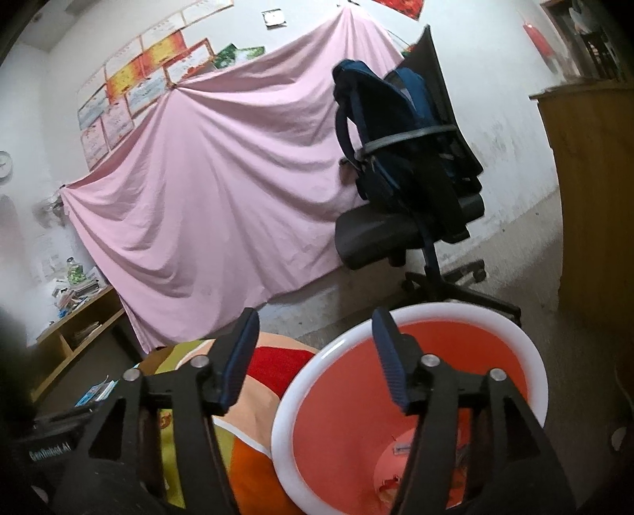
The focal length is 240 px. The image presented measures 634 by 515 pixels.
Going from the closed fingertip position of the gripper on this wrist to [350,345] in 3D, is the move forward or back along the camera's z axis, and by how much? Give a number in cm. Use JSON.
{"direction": "forward", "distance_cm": 17.5}

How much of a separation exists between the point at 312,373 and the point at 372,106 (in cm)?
56.8

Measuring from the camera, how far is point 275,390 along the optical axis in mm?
252

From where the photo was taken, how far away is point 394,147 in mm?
419

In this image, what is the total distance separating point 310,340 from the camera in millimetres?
1156

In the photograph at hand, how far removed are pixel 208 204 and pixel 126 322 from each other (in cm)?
90.6

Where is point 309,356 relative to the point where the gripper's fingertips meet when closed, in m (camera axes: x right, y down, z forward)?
(-0.005, 0.109, 0.190)

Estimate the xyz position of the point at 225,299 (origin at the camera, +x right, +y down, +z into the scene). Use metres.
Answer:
(-0.415, 0.223, 1.090)

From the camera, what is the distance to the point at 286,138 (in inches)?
37.84

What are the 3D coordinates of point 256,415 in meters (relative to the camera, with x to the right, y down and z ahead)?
(-0.058, 0.169, 0.206)

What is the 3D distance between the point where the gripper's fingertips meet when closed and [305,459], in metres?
0.19

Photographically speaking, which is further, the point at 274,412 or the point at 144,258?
the point at 144,258

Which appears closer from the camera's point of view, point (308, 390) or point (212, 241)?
point (308, 390)

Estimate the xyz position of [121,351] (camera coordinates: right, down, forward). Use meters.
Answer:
(-1.216, 0.629, 1.094)

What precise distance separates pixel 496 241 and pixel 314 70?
131.0cm

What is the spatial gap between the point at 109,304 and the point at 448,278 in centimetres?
159.6

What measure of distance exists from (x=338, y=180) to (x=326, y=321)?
2.256 feet

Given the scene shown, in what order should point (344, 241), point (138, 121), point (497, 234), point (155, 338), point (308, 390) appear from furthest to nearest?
1. point (497, 234)
2. point (155, 338)
3. point (138, 121)
4. point (344, 241)
5. point (308, 390)

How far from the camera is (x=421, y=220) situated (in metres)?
0.51

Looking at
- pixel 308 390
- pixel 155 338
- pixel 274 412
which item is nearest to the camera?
pixel 274 412

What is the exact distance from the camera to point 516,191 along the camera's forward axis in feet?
3.64

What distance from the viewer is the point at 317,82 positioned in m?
0.88

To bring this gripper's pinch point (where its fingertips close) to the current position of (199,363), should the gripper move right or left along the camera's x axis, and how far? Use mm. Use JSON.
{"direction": "left", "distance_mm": 41}

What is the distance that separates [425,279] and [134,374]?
928 mm

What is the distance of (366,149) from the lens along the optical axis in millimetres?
406

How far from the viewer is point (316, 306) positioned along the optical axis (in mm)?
1174
